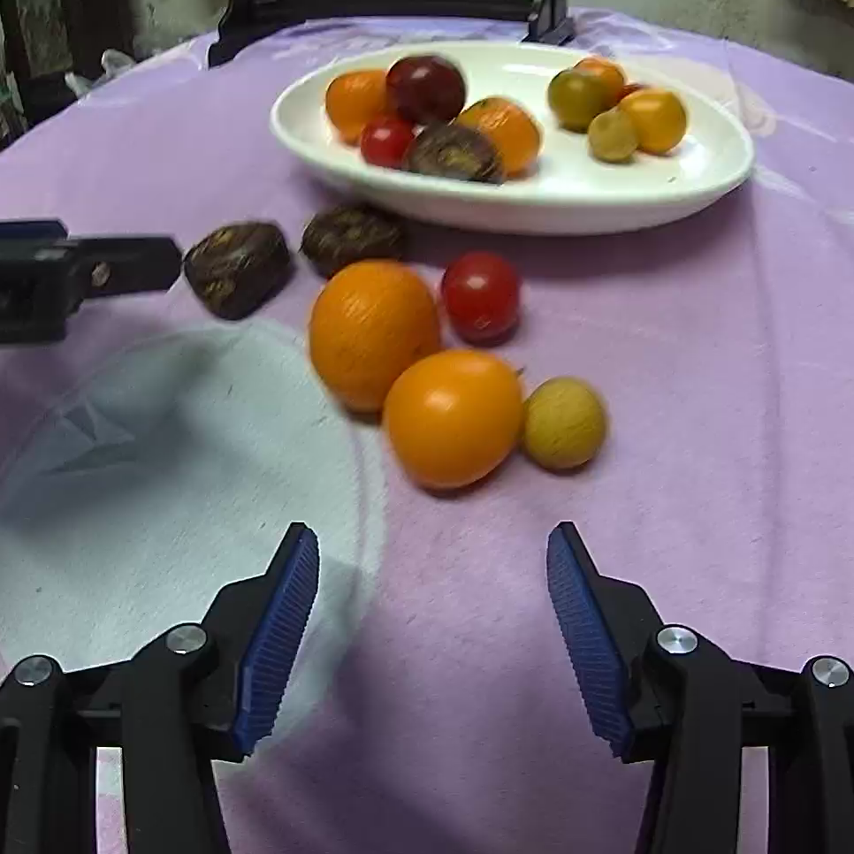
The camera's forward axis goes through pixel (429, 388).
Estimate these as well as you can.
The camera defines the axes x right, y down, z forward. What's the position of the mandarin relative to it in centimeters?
[-1.6, -1.8, 14.8]
